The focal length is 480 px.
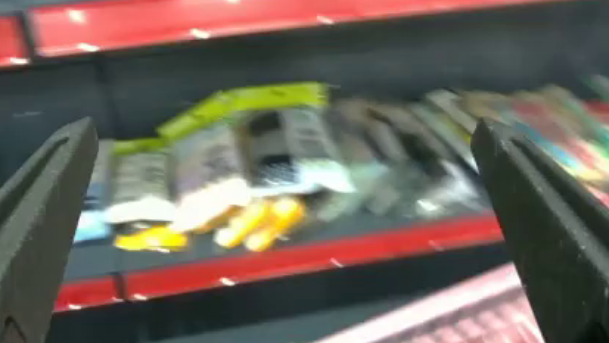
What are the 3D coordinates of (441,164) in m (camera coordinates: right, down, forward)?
(0.209, -0.013, 0.781)

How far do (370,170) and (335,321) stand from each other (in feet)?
1.361

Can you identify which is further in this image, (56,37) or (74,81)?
(74,81)

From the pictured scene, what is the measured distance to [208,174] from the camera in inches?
28.25

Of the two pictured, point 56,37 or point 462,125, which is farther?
point 462,125

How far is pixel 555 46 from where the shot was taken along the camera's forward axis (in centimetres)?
94.5

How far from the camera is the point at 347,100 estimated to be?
87.4cm

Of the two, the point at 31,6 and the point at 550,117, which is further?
the point at 550,117

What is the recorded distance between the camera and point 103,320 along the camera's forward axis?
997mm

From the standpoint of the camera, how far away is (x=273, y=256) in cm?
71.2

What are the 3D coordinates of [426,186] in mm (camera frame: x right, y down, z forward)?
(181, 21, 757)

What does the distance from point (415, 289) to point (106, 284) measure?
658 millimetres

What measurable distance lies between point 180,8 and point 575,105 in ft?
2.519

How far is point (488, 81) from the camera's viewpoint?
0.949 m

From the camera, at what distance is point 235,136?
768 millimetres

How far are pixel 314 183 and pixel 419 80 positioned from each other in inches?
14.08

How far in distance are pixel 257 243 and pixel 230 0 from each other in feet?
1.285

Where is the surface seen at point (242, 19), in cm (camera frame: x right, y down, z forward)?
(-5.4, -13.3, 41.4)

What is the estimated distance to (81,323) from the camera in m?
0.990

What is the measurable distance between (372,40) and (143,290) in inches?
21.90

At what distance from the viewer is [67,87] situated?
77.7 centimetres
